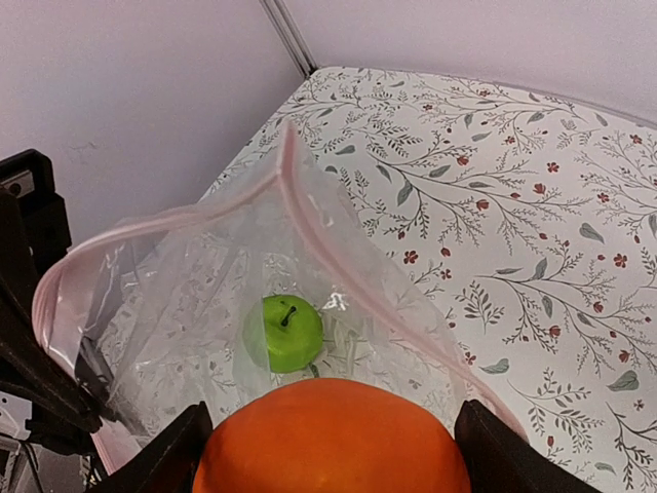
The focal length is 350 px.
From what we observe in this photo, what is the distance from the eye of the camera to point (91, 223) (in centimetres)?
49.4

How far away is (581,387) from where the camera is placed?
0.239 m

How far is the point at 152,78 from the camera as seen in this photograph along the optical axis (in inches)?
19.40

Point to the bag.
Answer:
(176, 309)

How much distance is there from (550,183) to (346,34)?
18.23 inches

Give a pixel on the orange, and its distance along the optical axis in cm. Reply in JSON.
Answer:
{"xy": [334, 437], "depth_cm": 7.4}

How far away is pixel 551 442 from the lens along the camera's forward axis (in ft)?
0.747

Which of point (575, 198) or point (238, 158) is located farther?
point (238, 158)

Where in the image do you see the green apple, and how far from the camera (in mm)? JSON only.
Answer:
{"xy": [285, 331], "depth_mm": 321}

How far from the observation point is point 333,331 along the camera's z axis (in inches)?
14.49

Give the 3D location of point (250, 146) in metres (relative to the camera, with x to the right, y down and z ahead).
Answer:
(-0.144, -0.180, 0.612)

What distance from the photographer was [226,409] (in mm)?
349

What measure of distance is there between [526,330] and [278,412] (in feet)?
0.953

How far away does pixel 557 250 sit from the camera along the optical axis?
0.312 meters

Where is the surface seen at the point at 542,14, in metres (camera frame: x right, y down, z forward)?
(0.284, -0.307, 0.337)

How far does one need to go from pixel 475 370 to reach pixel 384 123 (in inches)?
14.72

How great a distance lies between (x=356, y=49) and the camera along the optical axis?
0.605 m

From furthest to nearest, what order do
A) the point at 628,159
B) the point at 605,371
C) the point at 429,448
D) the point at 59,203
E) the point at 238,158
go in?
the point at 238,158 → the point at 628,159 → the point at 605,371 → the point at 59,203 → the point at 429,448

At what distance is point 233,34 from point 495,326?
651mm

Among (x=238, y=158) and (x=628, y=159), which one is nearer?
(x=628, y=159)
